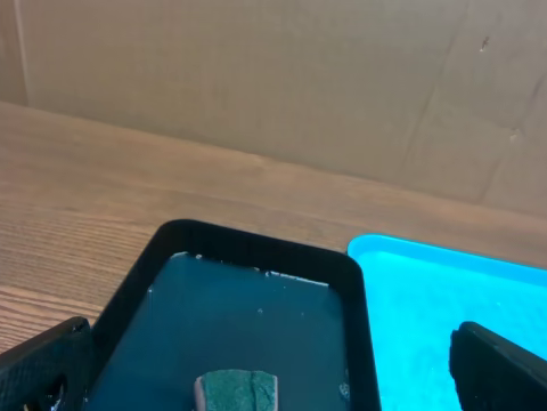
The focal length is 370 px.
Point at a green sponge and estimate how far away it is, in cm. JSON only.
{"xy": [236, 392], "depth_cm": 22.3}
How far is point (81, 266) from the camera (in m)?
0.328
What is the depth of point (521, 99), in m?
0.535
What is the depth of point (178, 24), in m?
0.541
